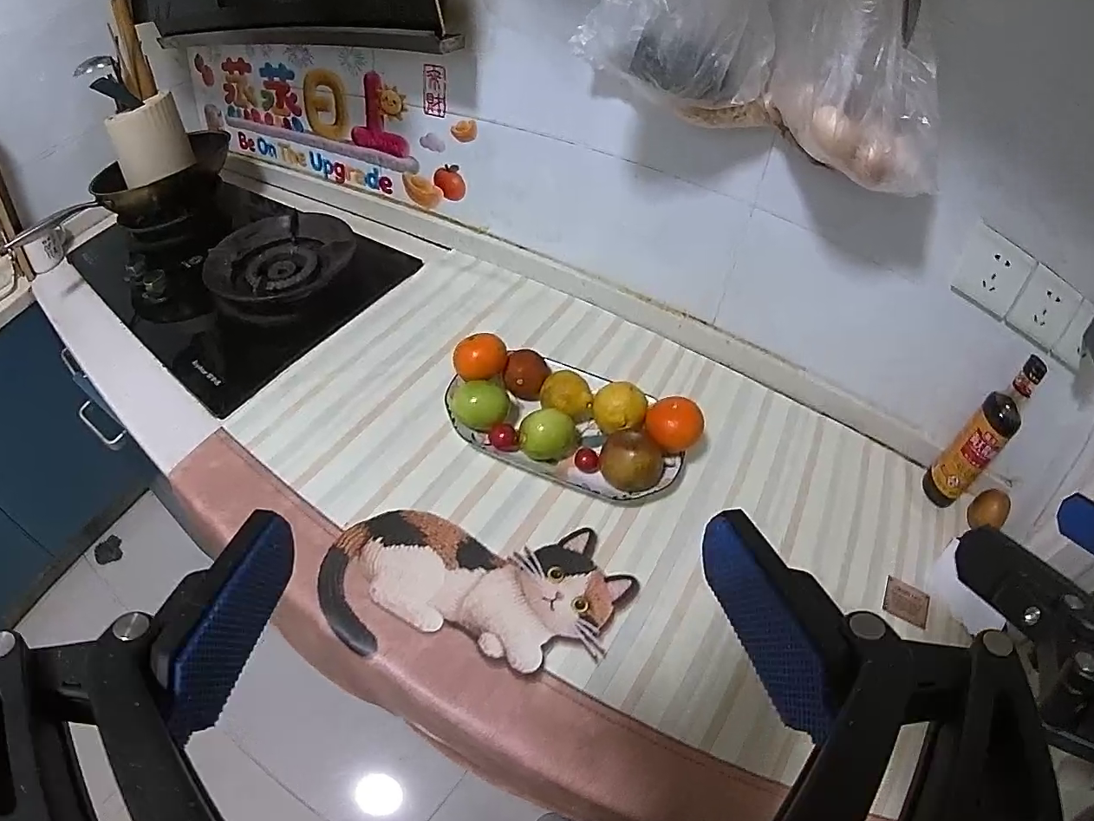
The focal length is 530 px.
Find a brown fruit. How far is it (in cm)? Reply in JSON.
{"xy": [633, 463], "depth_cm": 51.0}
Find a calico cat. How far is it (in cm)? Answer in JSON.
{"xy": [426, 569], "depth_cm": 48.1}
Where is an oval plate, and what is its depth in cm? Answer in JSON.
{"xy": [561, 471], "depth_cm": 55.6}
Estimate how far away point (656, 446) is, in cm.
52.6
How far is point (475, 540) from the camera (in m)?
0.506
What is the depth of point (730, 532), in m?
0.098
